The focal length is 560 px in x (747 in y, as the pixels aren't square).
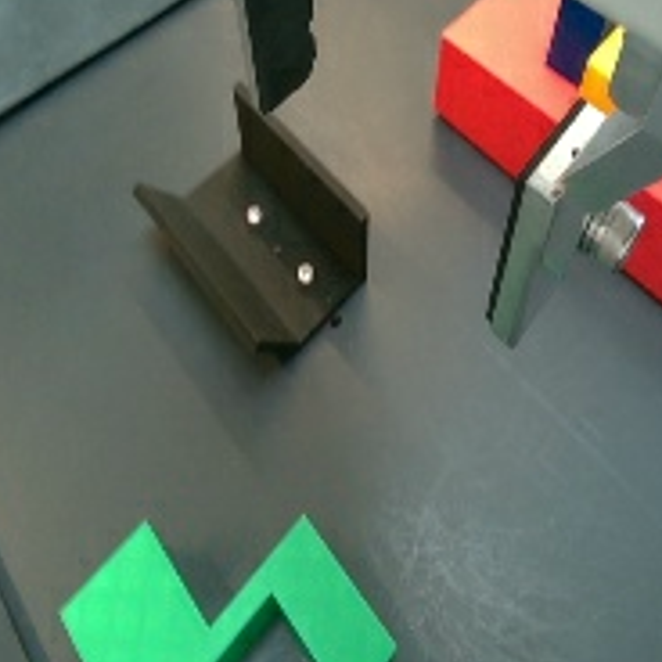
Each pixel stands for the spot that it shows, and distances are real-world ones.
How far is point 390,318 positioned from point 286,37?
0.185m

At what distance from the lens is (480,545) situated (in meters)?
0.289

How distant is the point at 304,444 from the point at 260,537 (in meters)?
0.044

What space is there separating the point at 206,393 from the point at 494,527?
169 mm

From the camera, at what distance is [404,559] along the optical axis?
0.288m

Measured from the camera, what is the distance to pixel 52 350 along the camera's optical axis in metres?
0.346

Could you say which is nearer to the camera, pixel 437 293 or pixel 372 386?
pixel 372 386

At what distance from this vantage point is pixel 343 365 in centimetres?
33.4

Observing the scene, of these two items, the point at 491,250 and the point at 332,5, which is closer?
the point at 491,250

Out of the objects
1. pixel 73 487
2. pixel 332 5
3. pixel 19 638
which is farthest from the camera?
pixel 332 5

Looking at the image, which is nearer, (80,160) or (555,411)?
(555,411)

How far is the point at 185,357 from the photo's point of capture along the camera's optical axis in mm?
340

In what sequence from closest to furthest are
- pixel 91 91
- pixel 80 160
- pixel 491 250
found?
pixel 491 250, pixel 80 160, pixel 91 91

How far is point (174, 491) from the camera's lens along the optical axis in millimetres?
307

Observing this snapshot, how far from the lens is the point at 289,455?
31.3cm

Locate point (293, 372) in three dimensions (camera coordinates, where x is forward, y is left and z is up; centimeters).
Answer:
(33.3, 2.2, -1.8)

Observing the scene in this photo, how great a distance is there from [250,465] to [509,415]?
0.481 ft

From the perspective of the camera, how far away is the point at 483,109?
0.376 metres

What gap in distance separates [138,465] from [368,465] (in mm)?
126

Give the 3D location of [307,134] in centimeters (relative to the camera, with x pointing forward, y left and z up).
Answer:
(41.3, 1.7, 10.9)

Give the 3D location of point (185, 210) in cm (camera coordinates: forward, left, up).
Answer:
(36.9, 9.5, 5.9)

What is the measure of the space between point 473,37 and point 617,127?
0.300 meters

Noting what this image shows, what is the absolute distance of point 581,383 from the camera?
323 millimetres
